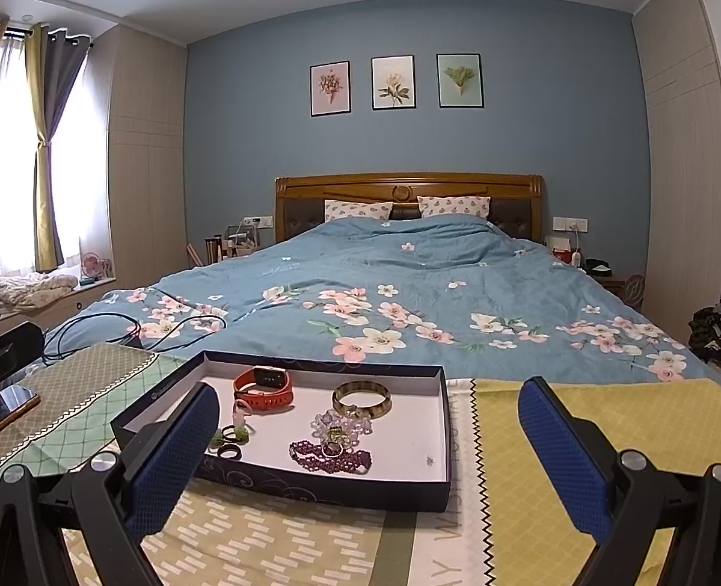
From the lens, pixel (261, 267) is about 1438 millimeters away.
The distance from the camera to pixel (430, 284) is 1185 millimeters.
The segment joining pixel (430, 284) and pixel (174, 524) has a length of 1063 millimeters.
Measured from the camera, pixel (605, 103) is 1848 millimeters away.
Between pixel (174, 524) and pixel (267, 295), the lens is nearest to pixel (174, 524).
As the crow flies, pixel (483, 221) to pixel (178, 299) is 1611 millimeters.
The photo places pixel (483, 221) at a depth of 1976 millimeters.
